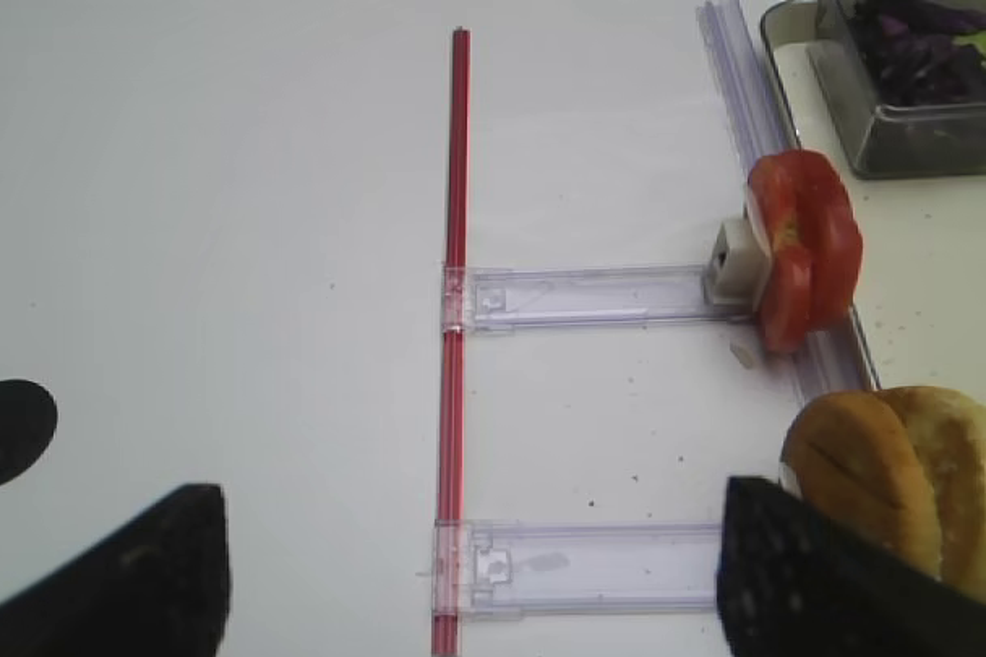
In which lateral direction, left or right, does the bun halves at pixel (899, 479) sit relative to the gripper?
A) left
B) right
B)
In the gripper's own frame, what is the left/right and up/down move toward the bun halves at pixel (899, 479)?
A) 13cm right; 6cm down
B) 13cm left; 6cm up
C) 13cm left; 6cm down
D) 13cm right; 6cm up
A)
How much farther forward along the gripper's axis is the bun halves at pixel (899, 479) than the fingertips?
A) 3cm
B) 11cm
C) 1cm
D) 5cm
B)
